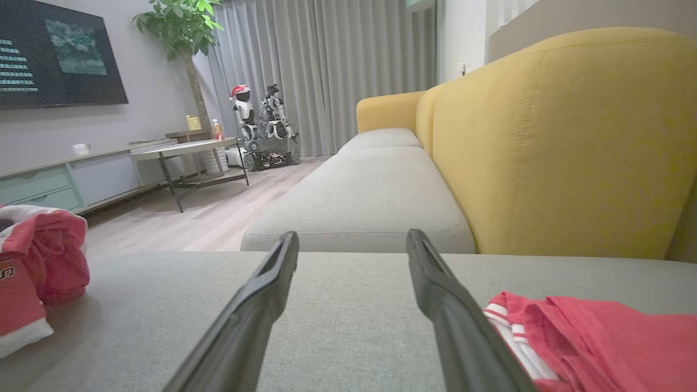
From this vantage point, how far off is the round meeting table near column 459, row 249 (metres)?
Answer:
no round meeting table in view
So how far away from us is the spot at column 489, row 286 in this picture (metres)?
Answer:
about 0.311 m
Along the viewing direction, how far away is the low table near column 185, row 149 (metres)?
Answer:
about 1.956 m
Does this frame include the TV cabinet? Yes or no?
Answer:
yes
